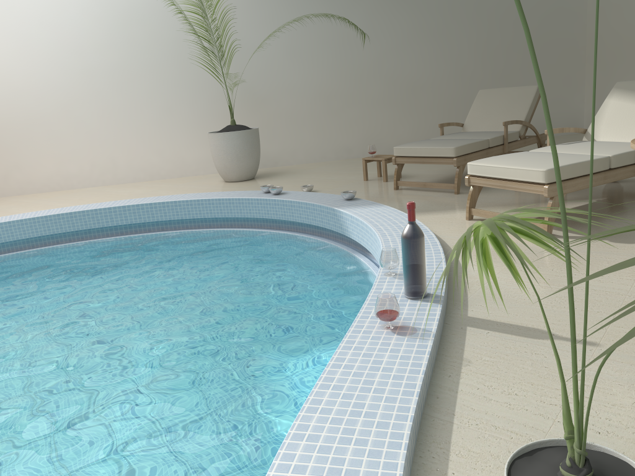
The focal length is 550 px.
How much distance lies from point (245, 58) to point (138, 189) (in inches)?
93.2

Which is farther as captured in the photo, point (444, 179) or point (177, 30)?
point (177, 30)

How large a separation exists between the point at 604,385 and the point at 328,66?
683 centimetres

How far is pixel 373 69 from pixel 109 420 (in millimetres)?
6727

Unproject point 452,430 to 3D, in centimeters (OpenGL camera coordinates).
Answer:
(41, -58, -165)

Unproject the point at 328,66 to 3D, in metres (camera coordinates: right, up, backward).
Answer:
(0.16, 2.48, -7.92)

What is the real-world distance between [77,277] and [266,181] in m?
2.89

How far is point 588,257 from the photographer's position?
2.68ft

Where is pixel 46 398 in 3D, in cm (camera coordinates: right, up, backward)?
(-128, -76, -261)

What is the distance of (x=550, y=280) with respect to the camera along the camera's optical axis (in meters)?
2.75

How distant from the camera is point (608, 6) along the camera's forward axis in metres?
7.69

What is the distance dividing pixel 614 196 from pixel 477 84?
437 centimetres

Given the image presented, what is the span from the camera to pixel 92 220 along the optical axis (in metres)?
5.69

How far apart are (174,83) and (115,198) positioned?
2000 millimetres

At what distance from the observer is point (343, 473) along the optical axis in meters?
1.40

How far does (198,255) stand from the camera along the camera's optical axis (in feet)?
15.8

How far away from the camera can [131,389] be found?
2.61 metres

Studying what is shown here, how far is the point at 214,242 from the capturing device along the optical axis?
521 cm

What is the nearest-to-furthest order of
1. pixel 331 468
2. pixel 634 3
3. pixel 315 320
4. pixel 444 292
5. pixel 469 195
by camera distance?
pixel 331 468, pixel 444 292, pixel 315 320, pixel 469 195, pixel 634 3

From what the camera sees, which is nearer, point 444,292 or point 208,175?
point 444,292

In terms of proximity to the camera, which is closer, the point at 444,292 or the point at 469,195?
the point at 444,292

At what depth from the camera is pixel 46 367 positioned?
2925mm

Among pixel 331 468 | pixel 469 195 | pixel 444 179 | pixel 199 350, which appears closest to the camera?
pixel 331 468
